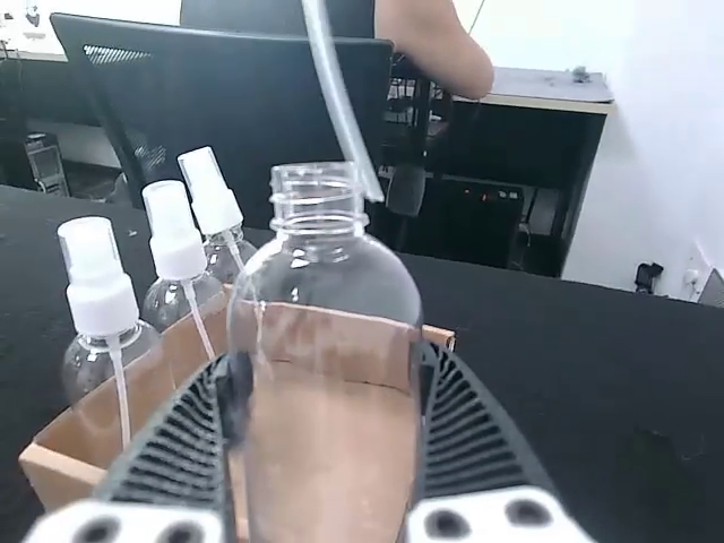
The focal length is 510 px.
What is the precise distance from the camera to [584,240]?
168.6 cm

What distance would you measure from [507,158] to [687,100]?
492 millimetres

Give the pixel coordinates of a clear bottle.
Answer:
(324, 341)

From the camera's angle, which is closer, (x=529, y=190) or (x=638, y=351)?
(x=638, y=351)

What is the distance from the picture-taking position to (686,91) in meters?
1.32

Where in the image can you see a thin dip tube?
(339, 101)

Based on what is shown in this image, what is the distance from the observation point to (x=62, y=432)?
0.22 metres

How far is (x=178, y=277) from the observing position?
0.23 m

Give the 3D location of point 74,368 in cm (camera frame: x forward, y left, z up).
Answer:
(19.5, 10.6, -3.8)

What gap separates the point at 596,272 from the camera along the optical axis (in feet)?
5.46

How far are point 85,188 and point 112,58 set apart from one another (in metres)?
1.29

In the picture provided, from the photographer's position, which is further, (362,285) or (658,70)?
(658,70)

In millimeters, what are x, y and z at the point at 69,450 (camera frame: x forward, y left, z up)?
(221, 123, -79)

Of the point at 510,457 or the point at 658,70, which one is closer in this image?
the point at 510,457

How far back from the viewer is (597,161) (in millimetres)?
1603

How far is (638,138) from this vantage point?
1.50 m

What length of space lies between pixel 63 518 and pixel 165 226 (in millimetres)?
163

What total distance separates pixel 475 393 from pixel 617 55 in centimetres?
192.9

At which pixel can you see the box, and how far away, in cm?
[55,467], 19.8 cm

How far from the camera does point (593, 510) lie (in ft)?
0.81
